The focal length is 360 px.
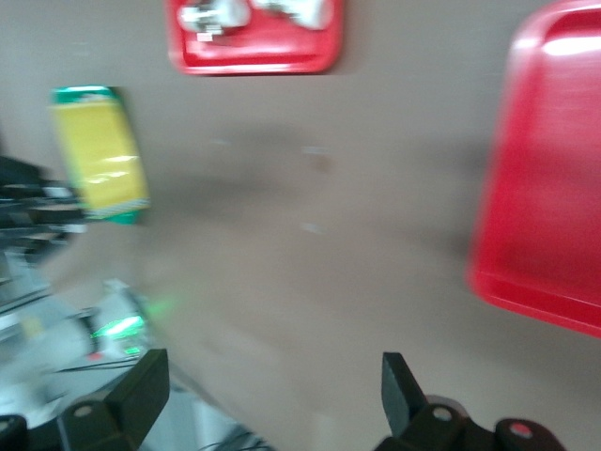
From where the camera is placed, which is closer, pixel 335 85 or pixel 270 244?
pixel 335 85

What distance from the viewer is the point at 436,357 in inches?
21.87

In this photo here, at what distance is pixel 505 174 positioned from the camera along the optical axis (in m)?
0.40

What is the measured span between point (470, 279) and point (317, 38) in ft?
1.28

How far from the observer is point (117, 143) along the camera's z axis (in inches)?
32.86

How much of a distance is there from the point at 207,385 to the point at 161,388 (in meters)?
0.95

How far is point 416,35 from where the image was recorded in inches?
17.21

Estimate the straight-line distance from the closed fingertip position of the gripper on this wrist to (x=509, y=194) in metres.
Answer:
0.38

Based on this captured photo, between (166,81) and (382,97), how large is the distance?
0.46m

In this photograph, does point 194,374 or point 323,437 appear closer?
point 323,437

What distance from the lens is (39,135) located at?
113.5cm

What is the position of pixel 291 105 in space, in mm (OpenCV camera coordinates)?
(-18, -190, 569)

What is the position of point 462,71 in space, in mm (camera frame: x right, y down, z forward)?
(186, -181, 421)

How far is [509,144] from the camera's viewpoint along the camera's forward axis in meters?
0.39

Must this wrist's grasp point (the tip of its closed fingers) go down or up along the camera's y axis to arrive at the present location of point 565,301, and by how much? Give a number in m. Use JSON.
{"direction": "down", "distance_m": 0.028}

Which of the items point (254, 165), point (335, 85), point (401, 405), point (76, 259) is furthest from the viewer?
point (76, 259)

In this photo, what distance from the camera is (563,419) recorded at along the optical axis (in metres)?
0.47

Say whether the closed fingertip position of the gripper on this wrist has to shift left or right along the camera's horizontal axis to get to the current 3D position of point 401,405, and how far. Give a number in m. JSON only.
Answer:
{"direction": "right", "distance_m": 0.043}

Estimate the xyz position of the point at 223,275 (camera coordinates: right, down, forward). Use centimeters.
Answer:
(-17.6, 10.8, 80.3)

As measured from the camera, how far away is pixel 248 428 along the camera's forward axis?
3.078ft

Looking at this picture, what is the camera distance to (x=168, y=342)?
104.8 cm

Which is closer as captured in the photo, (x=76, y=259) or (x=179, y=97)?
(x=179, y=97)

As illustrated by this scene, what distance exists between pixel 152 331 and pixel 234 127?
0.73 metres

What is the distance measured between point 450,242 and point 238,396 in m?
0.69

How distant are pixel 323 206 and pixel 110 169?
21.32 inches

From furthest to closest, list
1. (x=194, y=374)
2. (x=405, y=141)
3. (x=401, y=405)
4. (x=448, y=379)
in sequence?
1. (x=194, y=374)
2. (x=448, y=379)
3. (x=405, y=141)
4. (x=401, y=405)

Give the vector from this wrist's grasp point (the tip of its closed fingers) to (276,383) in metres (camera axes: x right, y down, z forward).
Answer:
(-0.048, 0.291, 0.646)
